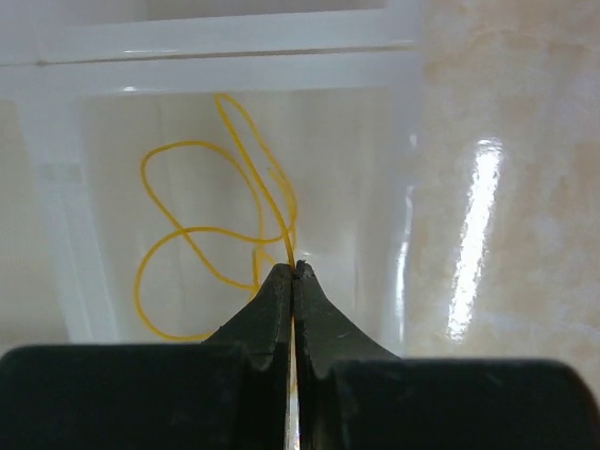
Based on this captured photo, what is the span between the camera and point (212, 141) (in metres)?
0.212

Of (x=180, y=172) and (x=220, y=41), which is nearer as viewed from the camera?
(x=220, y=41)

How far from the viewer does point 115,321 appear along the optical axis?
0.528 feet

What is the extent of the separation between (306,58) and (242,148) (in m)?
0.092

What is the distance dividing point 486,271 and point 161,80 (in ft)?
0.632

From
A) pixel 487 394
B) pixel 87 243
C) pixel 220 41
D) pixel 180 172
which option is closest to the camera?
pixel 487 394

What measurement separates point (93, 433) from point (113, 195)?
14.6 cm

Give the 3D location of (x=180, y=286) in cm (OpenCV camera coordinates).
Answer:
(-6.8, 3.5, 23.4)

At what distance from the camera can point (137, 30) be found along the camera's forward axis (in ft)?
0.413

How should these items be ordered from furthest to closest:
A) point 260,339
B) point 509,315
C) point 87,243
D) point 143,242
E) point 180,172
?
point 509,315, point 180,172, point 143,242, point 87,243, point 260,339

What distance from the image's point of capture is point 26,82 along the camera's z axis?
132 millimetres

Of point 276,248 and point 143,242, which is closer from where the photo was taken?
point 143,242

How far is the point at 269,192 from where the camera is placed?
0.718 feet

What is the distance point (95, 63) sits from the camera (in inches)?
5.08

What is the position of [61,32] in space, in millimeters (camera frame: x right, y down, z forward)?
(-75, -61, 127)

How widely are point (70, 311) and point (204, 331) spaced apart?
100 mm

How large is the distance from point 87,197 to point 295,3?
0.128m

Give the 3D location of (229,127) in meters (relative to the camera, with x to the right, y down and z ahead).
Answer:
(-0.036, -0.049, 0.209)

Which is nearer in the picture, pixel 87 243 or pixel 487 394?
pixel 487 394

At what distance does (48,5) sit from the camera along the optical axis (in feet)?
0.432

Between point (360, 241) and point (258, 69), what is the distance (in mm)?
124

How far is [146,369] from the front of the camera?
3.3 cm

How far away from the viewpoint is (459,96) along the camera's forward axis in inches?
7.98
